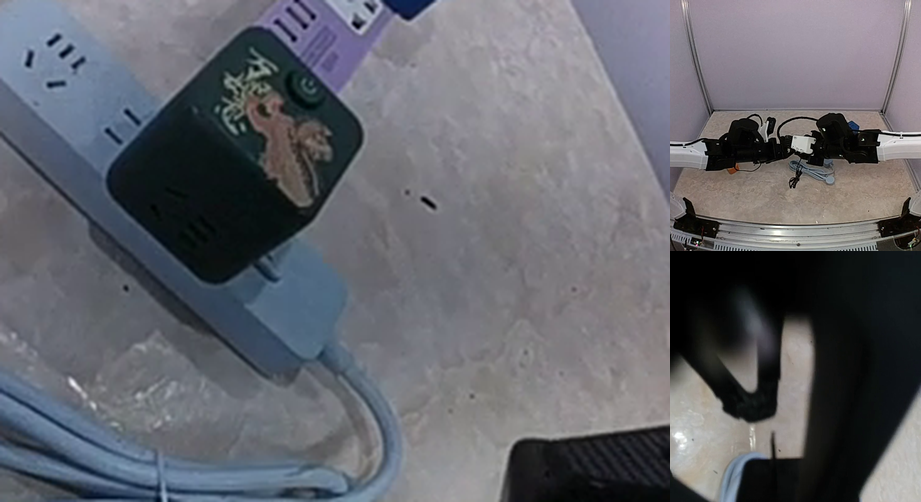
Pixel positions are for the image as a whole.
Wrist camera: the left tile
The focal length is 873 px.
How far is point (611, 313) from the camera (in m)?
0.532
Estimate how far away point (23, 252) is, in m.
0.277
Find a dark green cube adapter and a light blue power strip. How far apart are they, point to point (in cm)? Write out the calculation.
Dark green cube adapter: at (235, 156), depth ≈ 24.8 cm
Light blue power strip: at (48, 107), depth ≈ 27.2 cm
Gap across the image ≈ 7.8 cm
Depth gap = 27.2 - 24.8 = 2.4 cm
Straight-line distance = √(gap across the image² + depth gap²) = √(7.8² + 2.4²) = 8.2 cm
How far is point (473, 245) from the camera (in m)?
0.456
